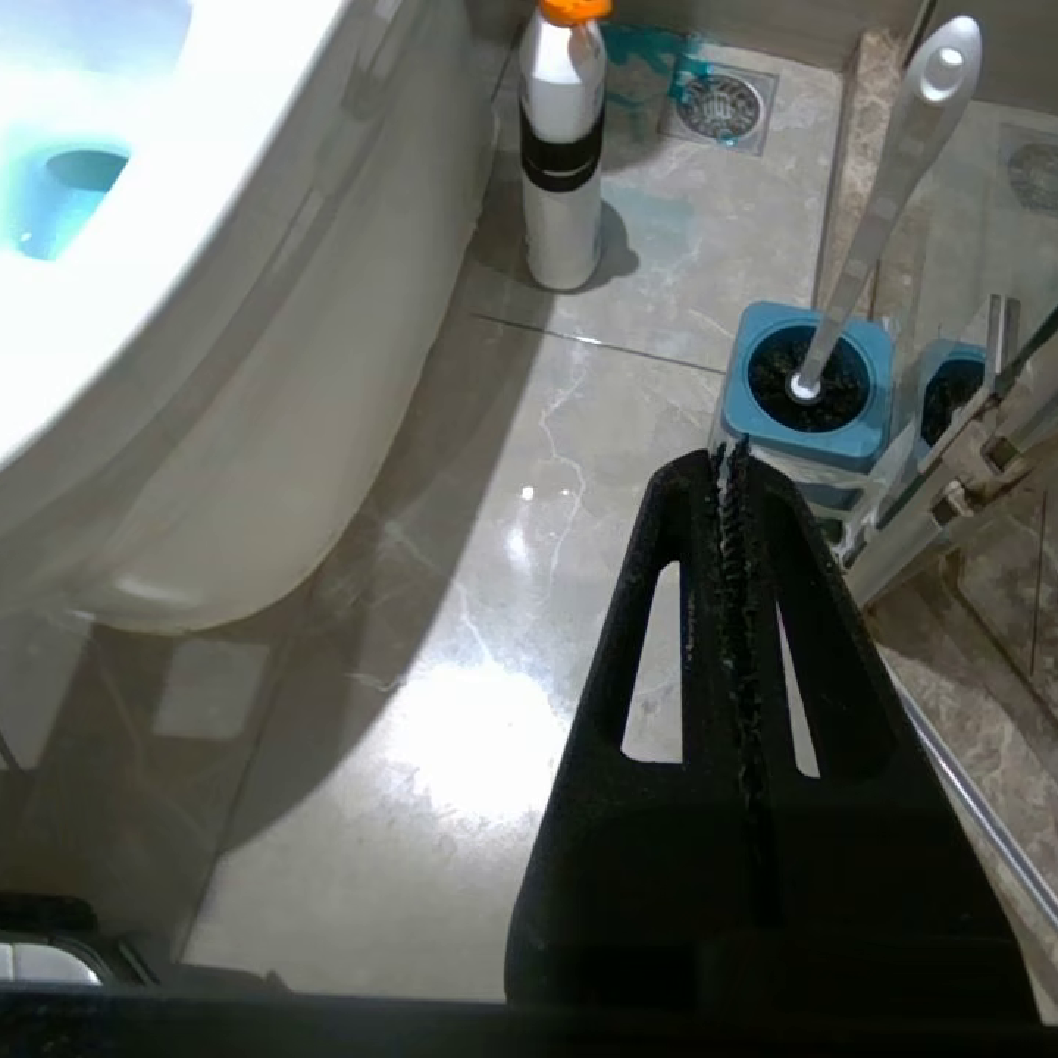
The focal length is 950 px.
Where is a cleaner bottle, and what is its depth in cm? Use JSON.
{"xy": [565, 49], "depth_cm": 59.4}
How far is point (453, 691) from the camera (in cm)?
69.2
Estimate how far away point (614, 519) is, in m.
0.742
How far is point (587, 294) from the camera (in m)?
0.812
